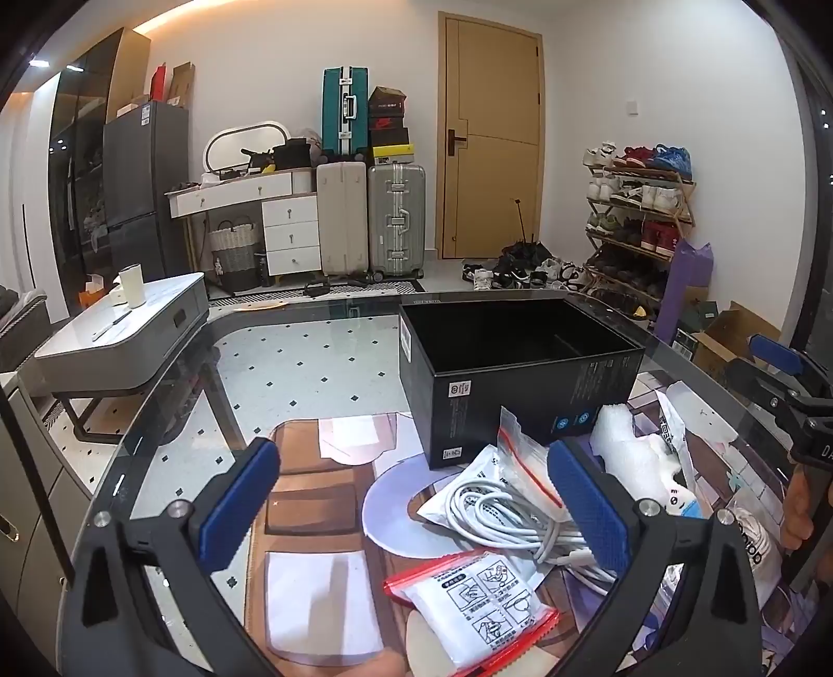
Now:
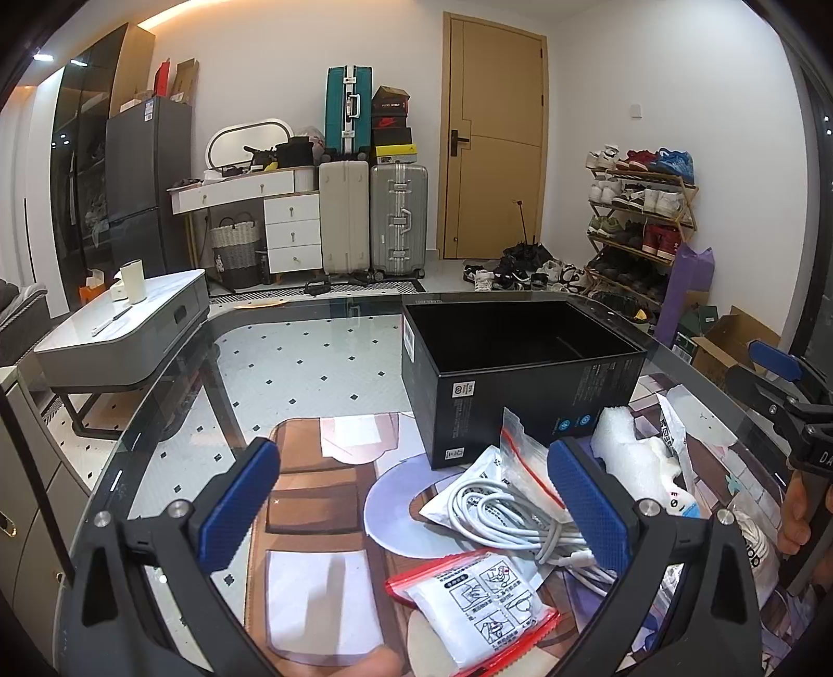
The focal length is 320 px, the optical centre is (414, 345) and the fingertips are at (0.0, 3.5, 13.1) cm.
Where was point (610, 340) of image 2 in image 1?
[609, 338]
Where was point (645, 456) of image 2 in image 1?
[644, 453]
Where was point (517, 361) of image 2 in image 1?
[514, 360]
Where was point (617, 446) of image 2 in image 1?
[616, 444]
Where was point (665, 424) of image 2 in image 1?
[664, 421]
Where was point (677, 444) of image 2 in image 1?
[677, 441]
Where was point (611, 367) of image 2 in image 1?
[609, 365]
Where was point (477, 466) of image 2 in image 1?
[475, 465]
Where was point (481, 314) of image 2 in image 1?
[478, 313]
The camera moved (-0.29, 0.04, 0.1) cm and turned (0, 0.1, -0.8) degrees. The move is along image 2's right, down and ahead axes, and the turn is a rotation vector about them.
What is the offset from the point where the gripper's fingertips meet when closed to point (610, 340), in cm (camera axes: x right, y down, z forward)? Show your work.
Match in image 1: (609, 338)
Lens distortion: too large to triangulate
Estimated depth ≈ 23.4 cm
Right of the camera ≈ 16.5 cm
Down from the camera ≈ -0.4 cm
From the fingertips = (right, down, depth) − fingertips = (16.5, -0.4, 23.4) − (0.0, 3.5, 13.1) = (16.5, -3.9, 10.3) cm
Between the fingers? no
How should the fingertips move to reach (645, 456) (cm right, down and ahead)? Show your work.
Match in image 1: (644, 453)
Lens distortion: too large to triangulate
Estimated depth ≈ 15.1 cm
Right of the camera ≈ 14.3 cm
Down from the camera ≈ 6.8 cm
From the fingertips = (right, down, depth) − fingertips = (14.3, 6.8, 15.1) − (0.0, 3.5, 13.1) = (14.3, 3.3, 2.0) cm
Between the fingers? no
